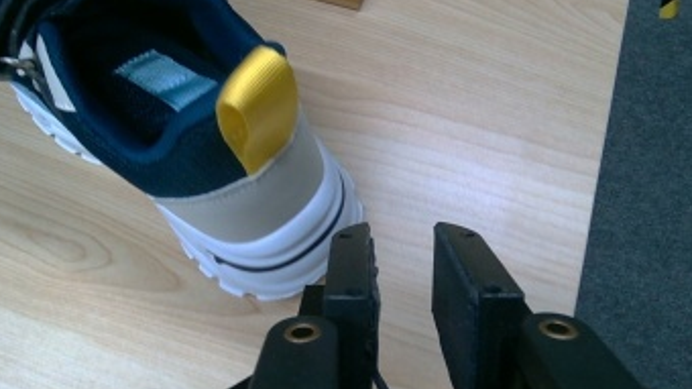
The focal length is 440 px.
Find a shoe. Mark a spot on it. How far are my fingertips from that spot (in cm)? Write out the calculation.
Where the fingertips would meet: pixel (400, 253), depth ≈ 11.2 cm
Shoe: pixel (143, 72), depth ≈ 18.0 cm
Ahead = object depth - fingertip depth = 18.0 - 11.2 = 6.8 cm
Right of the fingertips ≈ -10.0 cm
Down from the fingertips ≈ -7.0 cm
Straight-line distance = sqrt(ahead^2 + right^2 + down^2) = sqrt(6.8^2 + (-10.0)^2 + (-7.0)^2) = 14.0 cm
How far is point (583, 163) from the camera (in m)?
0.23
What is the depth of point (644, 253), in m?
0.87
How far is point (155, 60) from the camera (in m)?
0.18
